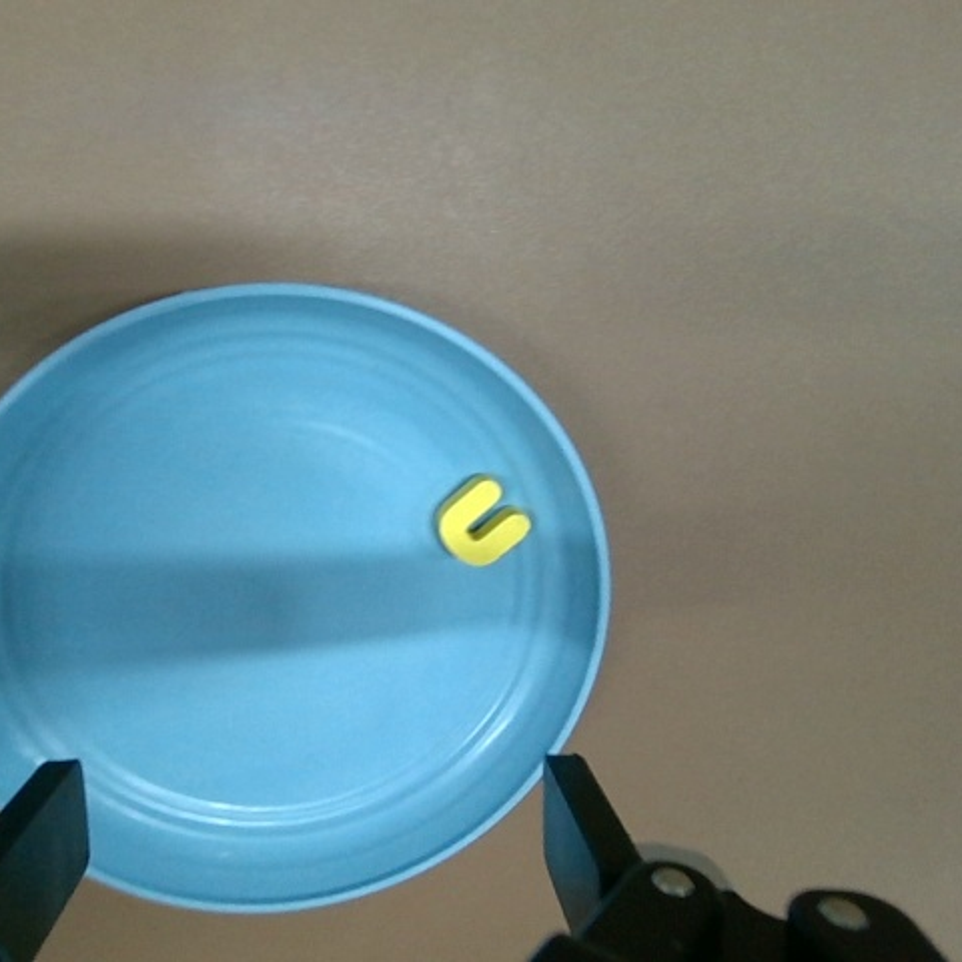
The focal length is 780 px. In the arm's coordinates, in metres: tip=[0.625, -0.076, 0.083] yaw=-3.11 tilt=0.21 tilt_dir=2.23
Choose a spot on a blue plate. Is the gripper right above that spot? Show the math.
Blue plate: at (191, 586)
Where the gripper would land: (297, 601)
Offset right in the picture ~ -0.032 m
Offset up in the picture ~ 0.007 m
Picture right, in the arm's axes = (cos(yaw), sin(yaw)) = (cos(-3.11), sin(-3.11)) = (-1.000, -0.032)
Picture up, in the arm's axes = (-sin(yaw), cos(yaw)) = (0.032, -1.000)
Move = offset right * picture right + offset up * picture up = -0.032 * (-1.000, -0.032) + 0.007 * (0.032, -1.000) = (0.032, -0.006) m
Goal = tip + move = (0.625, -0.076) + (0.032, -0.006) = (0.657, -0.082) m
Distance to move = sqrt(0.032**2 + (-0.006)**2) = 0.033 m
Lined up (within 0.02 m)? 0.033 >= 0.02, so no
